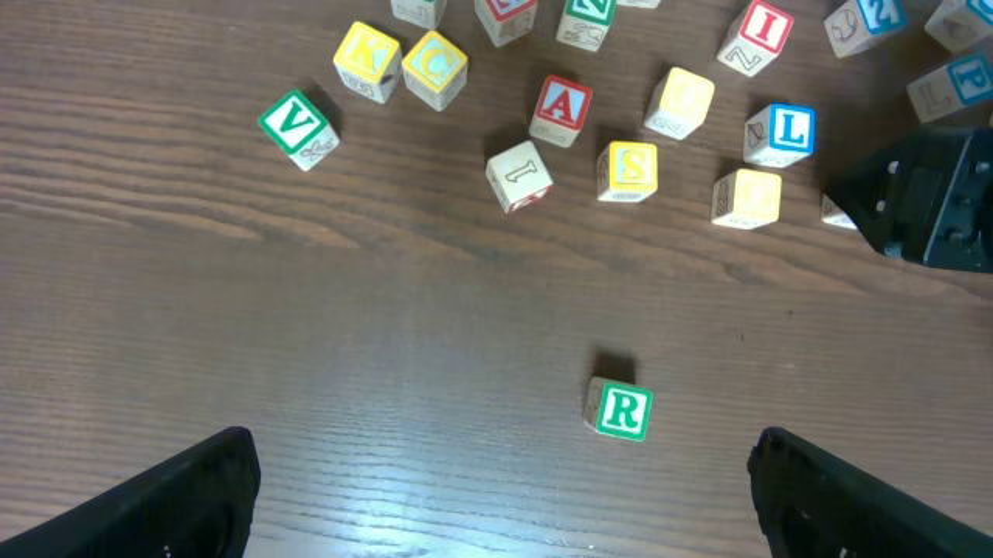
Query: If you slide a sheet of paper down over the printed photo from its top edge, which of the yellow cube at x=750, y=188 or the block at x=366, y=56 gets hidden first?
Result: the block
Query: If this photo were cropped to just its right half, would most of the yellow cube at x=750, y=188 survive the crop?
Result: yes
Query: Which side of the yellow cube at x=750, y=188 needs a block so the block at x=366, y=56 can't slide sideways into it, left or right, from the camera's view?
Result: left
